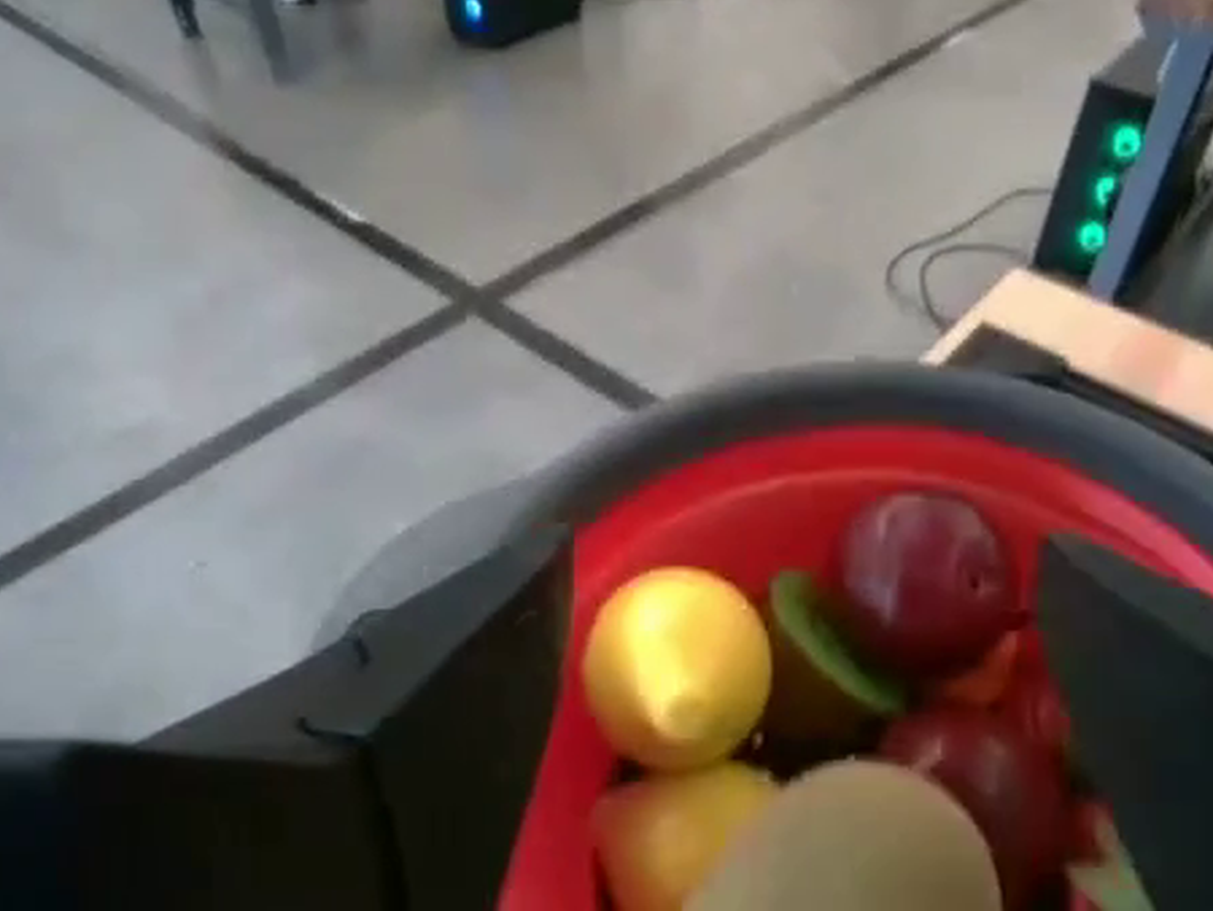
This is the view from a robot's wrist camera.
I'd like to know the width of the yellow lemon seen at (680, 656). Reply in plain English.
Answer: Somewhere near 4.0 cm.
